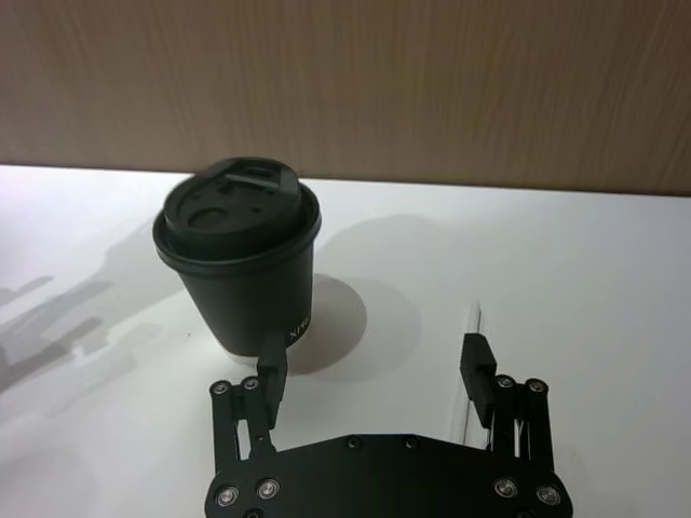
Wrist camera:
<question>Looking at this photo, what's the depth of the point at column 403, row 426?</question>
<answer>24.3 cm</answer>
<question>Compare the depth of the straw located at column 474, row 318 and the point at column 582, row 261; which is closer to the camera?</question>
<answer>the straw located at column 474, row 318</answer>
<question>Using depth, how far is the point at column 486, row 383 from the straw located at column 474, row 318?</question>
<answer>16.0 cm</answer>
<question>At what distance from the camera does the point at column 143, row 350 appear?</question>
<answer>28.8 cm</answer>
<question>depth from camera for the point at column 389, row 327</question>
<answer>30.1 cm</answer>
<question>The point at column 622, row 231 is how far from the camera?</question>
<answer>38.3 cm</answer>
